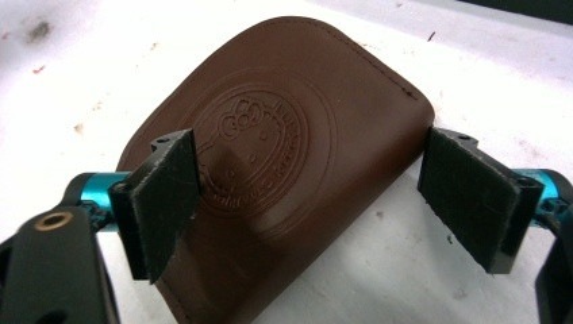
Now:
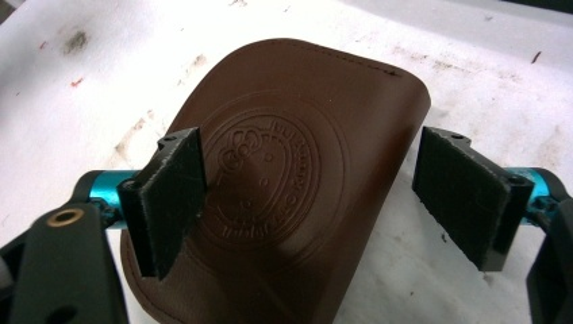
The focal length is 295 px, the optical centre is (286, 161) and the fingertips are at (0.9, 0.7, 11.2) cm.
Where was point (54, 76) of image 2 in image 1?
[16, 64]
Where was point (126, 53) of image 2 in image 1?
[87, 39]
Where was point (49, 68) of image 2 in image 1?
[11, 56]
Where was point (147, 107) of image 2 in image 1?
[106, 88]
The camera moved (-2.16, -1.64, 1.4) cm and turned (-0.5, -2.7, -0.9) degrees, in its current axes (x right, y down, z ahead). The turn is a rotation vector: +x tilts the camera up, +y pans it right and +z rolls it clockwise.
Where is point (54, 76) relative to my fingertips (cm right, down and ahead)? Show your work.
In image 1: (16, 64)
Lens distortion: small
Without the rotation = (16, 64) rotated by (0.5, 2.7, 0.9) degrees = (41, 61)
Disparity in y = 61 - 76 = -15 px
Pixels from centre = 61 - 161 = -100 px
Depth = (focal length × move down - pixels from centre × move ahead) / disparity = (295 × (-1.64) - (-100) × 1.4) / (-15) = (-483.8 - (-140)) / (-15) = -343.8 / (-15) = 22.9 cm
Right of the camera ≈ -18.2 cm
Down from the camera ≈ -6.7 cm
From the fingertips = (right, down, depth) - fingertips = (-18.2, -6.7, 22.9) - (0.9, 0.7, 11.2) = (-19.1, -7.4, 11.7) cm
Would closing now pinch that exact spot? no
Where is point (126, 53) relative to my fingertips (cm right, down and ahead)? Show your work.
In image 1: (87, 39)
Lens distortion: small
Without the rotation = (87, 39) rotated by (0.5, 2.7, 0.9) degrees = (108, 37)
Disparity in x = 108 - 126 = -18 px
Pixels from centre = 108 - 286 = -178 px
Depth = (focal length × move right - pixels from centre × move ahead) / disparity = (295 × (-2.16) - (-178) × 1.4) / (-18) = (-637.2 - (-249.2)) / (-18) = -388 / (-18) = 21.6 cm
Right of the camera = (x - centre x) × depth / focal length = (126 - 286) × 21.6 / 295 = -11.7 cm
Down from the camera = (y - centre y) × depth / focal length = (53 - 161) × 21.6 / 295 = -7.9 cm
From the fingertips = (right, down, depth) - fingertips = (-11.7, -7.9, 21.6) - (0.9, 0.7, 11.2) = (-12.6, -8.6, 10.4) cm
Would closing now pinch that exact spot? no
